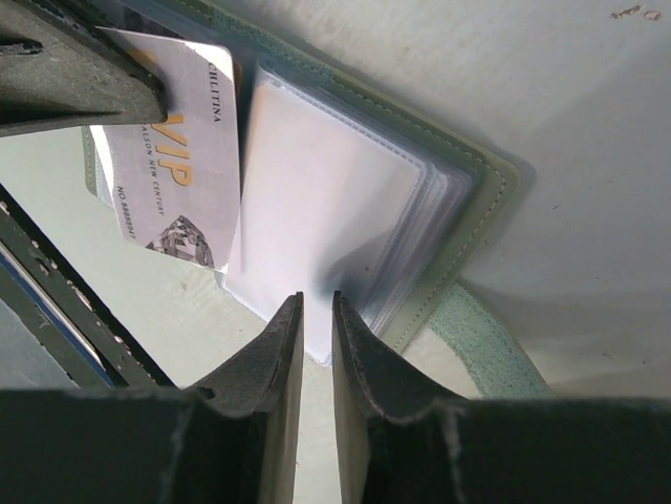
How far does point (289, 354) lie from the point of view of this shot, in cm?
9.5 centimeters
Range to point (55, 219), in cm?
25.7 centimeters
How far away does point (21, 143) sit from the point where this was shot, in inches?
9.2 inches
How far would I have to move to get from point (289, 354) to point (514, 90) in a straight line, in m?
0.080 meters
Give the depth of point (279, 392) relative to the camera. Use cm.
7.4 centimeters
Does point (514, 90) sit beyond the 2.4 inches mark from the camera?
yes
